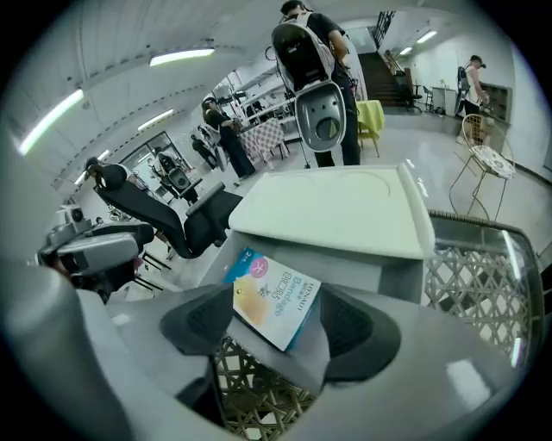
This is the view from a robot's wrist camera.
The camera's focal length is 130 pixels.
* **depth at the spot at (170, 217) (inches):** 26
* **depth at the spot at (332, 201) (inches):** 6
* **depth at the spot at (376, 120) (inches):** 38
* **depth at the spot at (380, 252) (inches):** 4
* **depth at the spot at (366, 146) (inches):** 64
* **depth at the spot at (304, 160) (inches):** 80
